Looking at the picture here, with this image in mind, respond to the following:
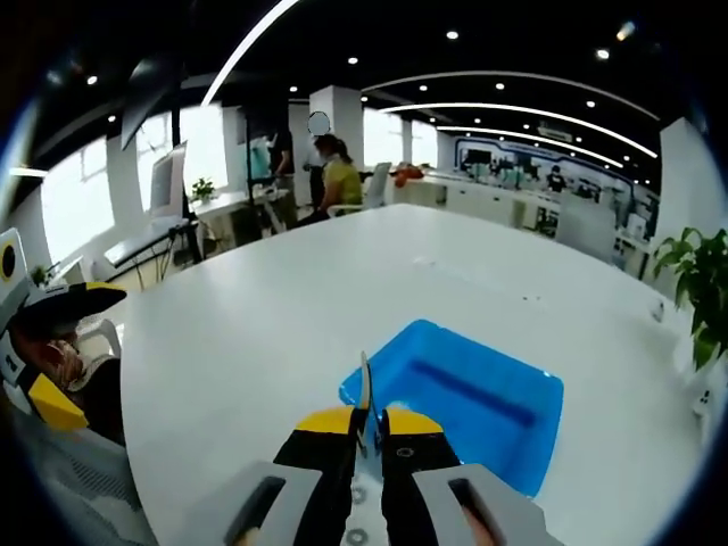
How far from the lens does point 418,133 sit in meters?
5.059

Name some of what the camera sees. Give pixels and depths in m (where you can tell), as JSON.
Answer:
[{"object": "tweezers", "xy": [364, 398]}, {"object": "container", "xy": [489, 398], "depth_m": 0.200}]

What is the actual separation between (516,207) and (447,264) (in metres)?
2.354

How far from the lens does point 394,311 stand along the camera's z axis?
13.77 inches

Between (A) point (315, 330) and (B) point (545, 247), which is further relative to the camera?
(B) point (545, 247)

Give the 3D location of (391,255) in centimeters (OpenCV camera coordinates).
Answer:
(5.5, -7.9, 53.0)

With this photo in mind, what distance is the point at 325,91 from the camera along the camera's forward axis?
9.274 feet

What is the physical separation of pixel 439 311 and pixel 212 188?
294.7 centimetres

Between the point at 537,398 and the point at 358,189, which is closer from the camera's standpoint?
the point at 537,398

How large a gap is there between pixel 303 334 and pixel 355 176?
1.724 metres

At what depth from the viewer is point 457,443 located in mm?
168

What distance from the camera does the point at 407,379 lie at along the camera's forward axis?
233 millimetres

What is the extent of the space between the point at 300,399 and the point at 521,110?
5.543 meters

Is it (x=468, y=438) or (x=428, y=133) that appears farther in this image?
(x=428, y=133)

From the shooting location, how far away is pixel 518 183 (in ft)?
12.967

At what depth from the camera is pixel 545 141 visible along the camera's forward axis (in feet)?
11.757

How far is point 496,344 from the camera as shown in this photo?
278 millimetres

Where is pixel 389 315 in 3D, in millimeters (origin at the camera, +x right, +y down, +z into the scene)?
(32, 35, 339)
